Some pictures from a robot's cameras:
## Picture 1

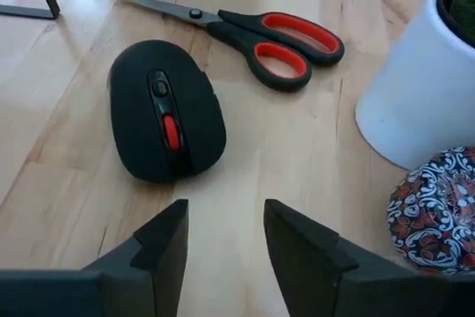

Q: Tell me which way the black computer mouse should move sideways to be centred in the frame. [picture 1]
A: right
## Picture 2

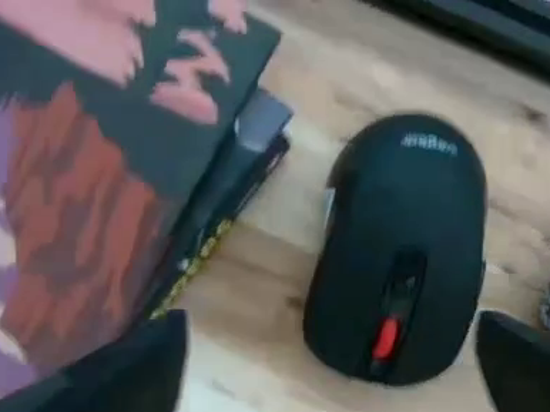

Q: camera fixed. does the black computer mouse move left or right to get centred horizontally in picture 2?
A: left
